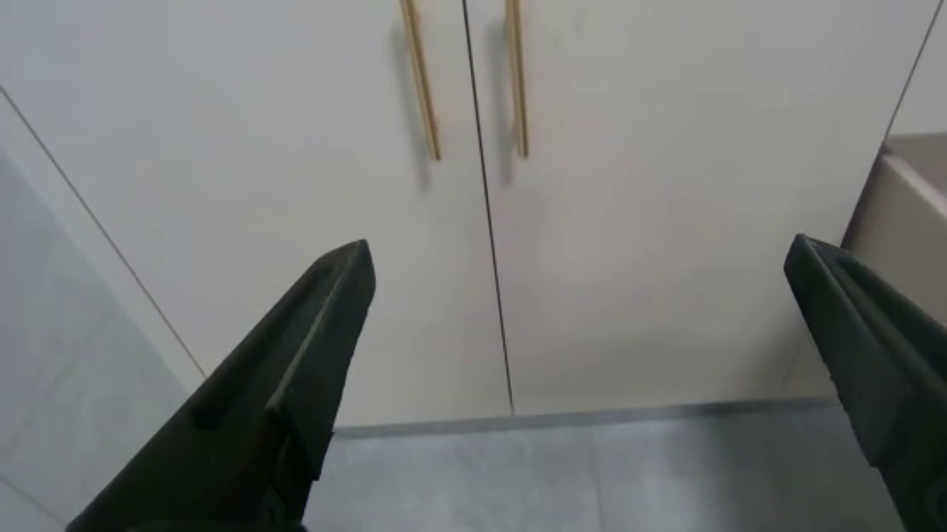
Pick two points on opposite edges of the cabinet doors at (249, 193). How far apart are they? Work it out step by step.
True span ≈ 37.0 cm
Endpoints: (91, 205), (478, 177)
Apparent span = √((478 - 91)² + (205 - 177)²) = 388 px
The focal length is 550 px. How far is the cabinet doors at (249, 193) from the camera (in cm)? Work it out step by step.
Distance = focal length · true span / apparent span = 550 · 37.0 / 388 = 52.4 cm
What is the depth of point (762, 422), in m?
0.899
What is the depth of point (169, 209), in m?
0.525
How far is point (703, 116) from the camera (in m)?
0.509
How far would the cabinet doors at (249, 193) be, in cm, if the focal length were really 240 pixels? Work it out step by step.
Distance = focal length · true span / apparent span = 240 · 37.0 / 388 = 22.9 cm
